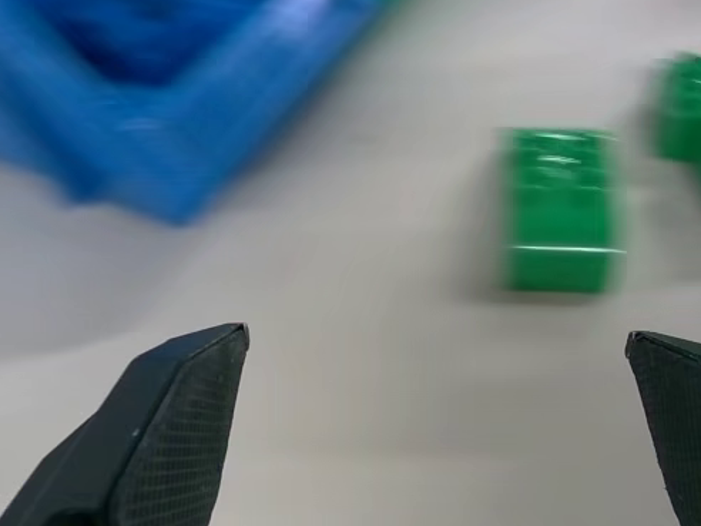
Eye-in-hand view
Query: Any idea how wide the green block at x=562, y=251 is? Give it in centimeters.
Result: about 2.9 centimeters
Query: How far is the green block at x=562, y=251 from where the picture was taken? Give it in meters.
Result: about 0.156 meters
